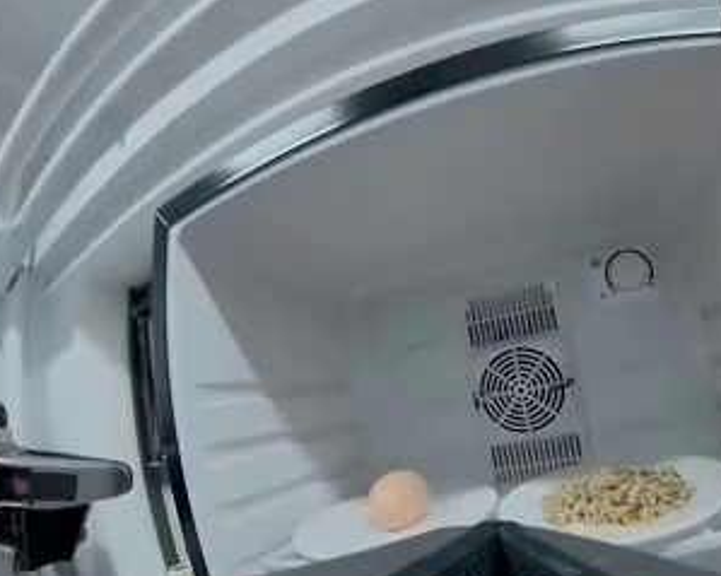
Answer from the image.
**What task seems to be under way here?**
Perhaps putting in or taking out food

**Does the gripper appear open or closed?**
It appears closed.

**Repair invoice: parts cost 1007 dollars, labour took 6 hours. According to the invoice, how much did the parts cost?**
The parts cost 1007 dollars.

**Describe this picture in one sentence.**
A wrist or gripper camera looks into a white, fridge-like compartment with a round fan vent on its back wall, where a smooth, round, peach-coloured item and a heap of crumbly, grain-like food sit on white plates.

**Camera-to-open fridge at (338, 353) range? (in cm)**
38.0 cm

